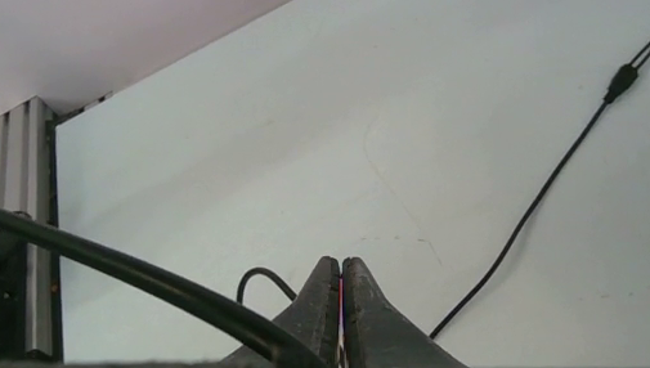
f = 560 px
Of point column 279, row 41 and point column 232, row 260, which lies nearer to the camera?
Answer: Point column 232, row 260 is closer to the camera.
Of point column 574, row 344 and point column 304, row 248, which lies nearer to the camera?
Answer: Point column 574, row 344 is closer to the camera.
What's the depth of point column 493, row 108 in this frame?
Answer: Roughly 0.46 m from the viewpoint.
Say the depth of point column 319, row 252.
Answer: It's roughly 0.43 m from the lens.
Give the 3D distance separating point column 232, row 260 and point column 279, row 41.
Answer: The distance is about 0.27 m.
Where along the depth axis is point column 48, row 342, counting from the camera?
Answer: Somewhere near 0.48 m.
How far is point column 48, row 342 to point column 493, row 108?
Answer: approx 0.43 m
